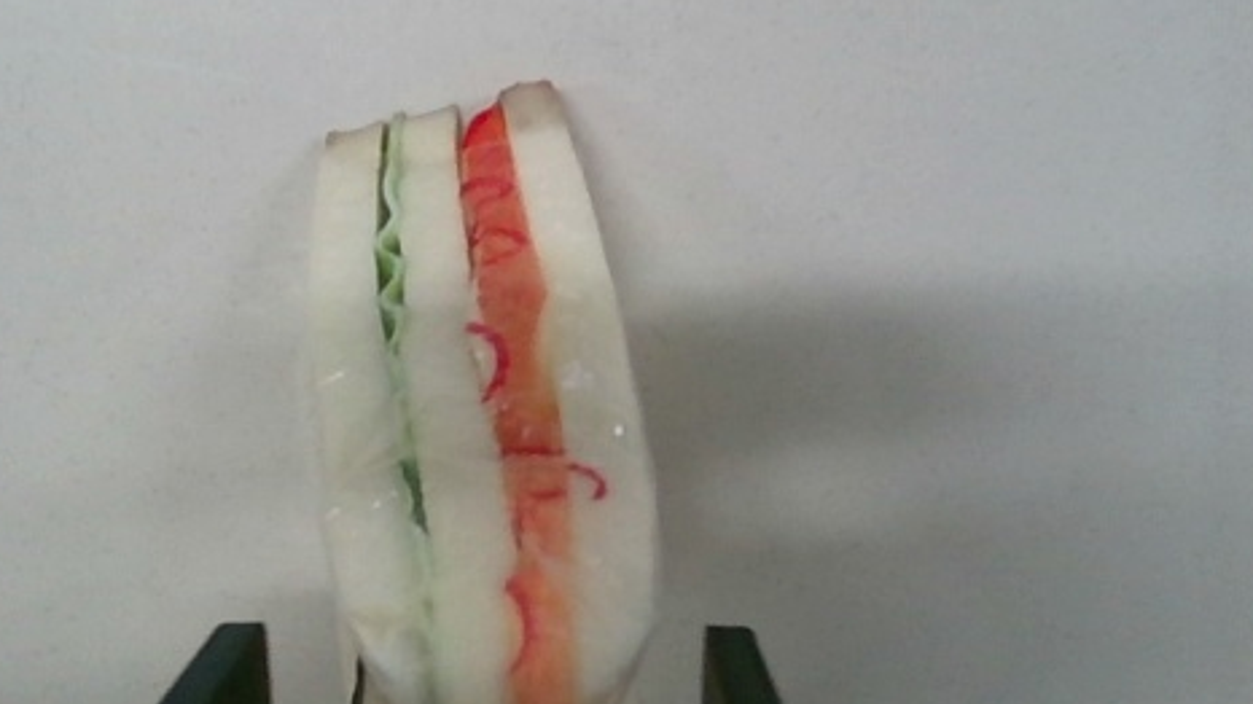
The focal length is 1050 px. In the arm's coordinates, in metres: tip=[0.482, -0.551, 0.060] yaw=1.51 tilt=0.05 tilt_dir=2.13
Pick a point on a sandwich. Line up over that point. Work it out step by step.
Sandwich: at (479, 533)
Going straight down, the gripper lands at: (491, 664)
Gap right in the picture ~ -0.001 m
Gap up in the picture ~ 0.027 m
Picture right, in the arm's axes = (cos(yaw), sin(yaw)) = (cos(1.51), sin(1.51)) = (0.061, 0.998)
Picture up, in the arm's axes = (-sin(yaw), cos(yaw)) = (-0.998, 0.061)
Move = gap right * picture right + gap up * picture up = -0.001 * (0.061, 0.998) + 0.027 * (-0.998, 0.061) = (-0.027, 0.001) m
Target = tip + move = (0.482, -0.551) + (-0.027, 0.001) = (0.455, -0.550) m
Length of the move = sqrt((-0.027)**2 + 0.001**2) = 0.027 m
Lined up to begin with (within 0.02 m)? 0.027 >= 0.02, so no
